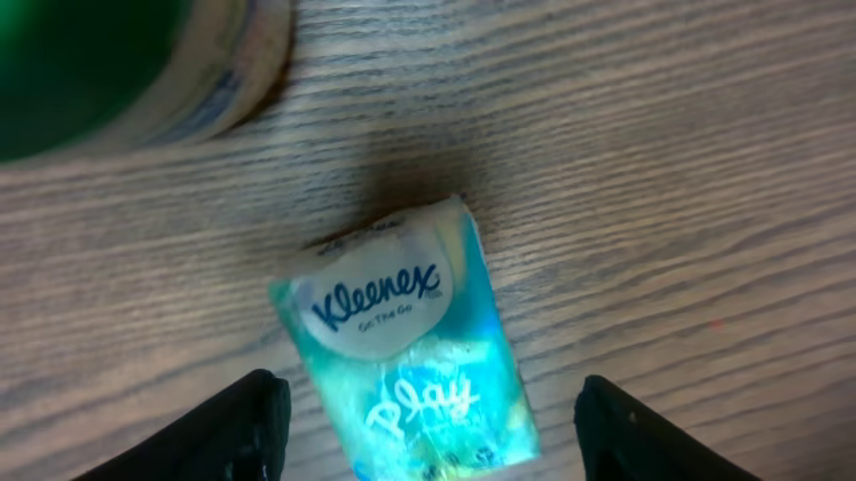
Estimate the straight-line distance from the gripper tips to the tissue pack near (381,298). (Unit: centimetres)
Answer: 2.3 cm.
The green-lidded jar: how far above or below the gripper axis, as the wrist camera sees it? (Unit: centimetres)
Answer: 6.8 cm up.
Left of the end effector or right of it, where's the green-lidded jar?
Answer: Left.
